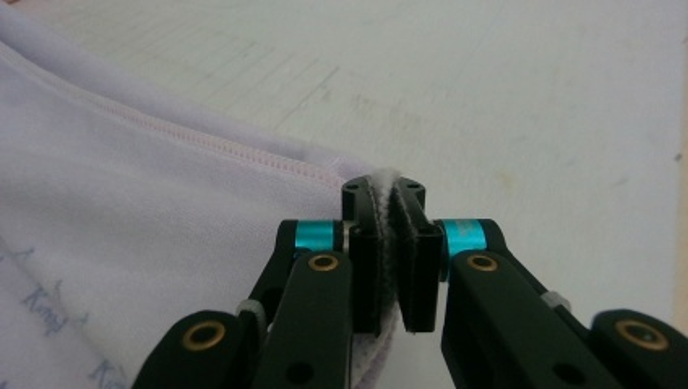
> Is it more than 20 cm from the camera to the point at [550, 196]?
No.
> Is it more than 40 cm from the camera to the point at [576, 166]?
No.
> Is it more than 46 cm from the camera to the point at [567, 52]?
No.
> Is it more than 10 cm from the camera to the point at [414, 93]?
Yes.
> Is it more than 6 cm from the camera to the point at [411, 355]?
Yes.
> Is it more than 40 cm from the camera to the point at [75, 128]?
No.
